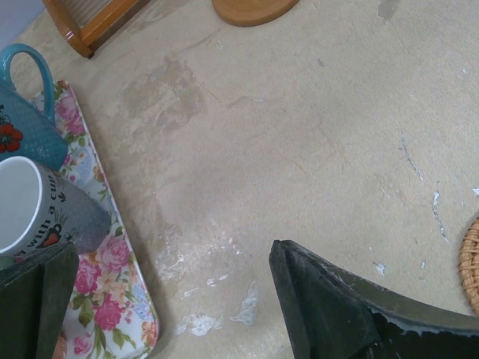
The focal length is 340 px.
lateral gap to the round tan wooden coaster at 246,17 (millimetres) = right by 55
the round tan wooden coaster at 246,17 distance from viewpoint (millimetres) = 292
